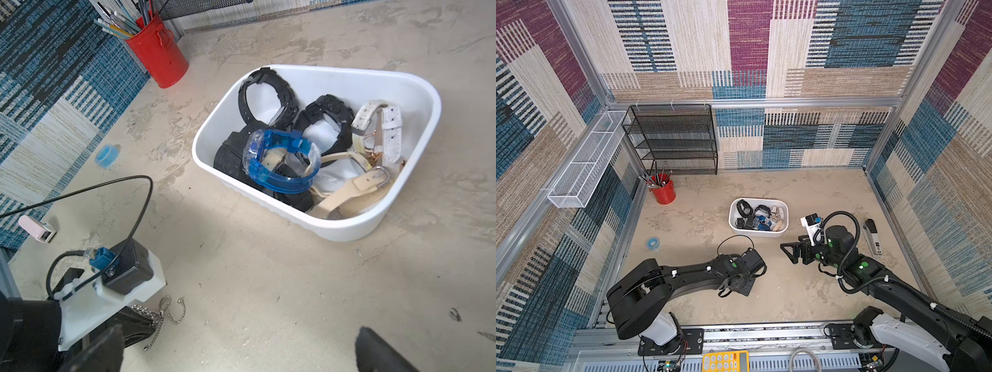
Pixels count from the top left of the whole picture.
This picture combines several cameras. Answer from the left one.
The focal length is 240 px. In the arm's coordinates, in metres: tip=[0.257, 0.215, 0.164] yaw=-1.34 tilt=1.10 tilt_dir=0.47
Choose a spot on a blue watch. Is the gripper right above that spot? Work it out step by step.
Blue watch: at (283, 160)
Going straight down, the gripper lands at: (313, 363)
Gap right in the picture ≈ 0.005 m, after correcting for the viewing angle (in raw pixels, the point is left of the landing spot)
Gap up in the picture ≈ 0.180 m
Picture right, in the arm's axes = (cos(yaw), sin(yaw)) = (cos(-1.34), sin(-1.34)) = (0.229, -0.973)
Picture up, in the arm's axes = (-sin(yaw), cos(yaw)) = (0.973, 0.229)
Move = gap right * picture right + gap up * picture up = 0.005 * (0.229, -0.973) + 0.180 * (0.973, 0.229) = (0.176, 0.036) m
Goal = tip + move = (0.257, 0.215) + (0.176, 0.036) = (0.433, 0.251) m
Distance to move = sqrt(0.176^2 + 0.036^2) = 0.180 m
Lined up (within 0.02 m)? 0.180 >= 0.02, so no
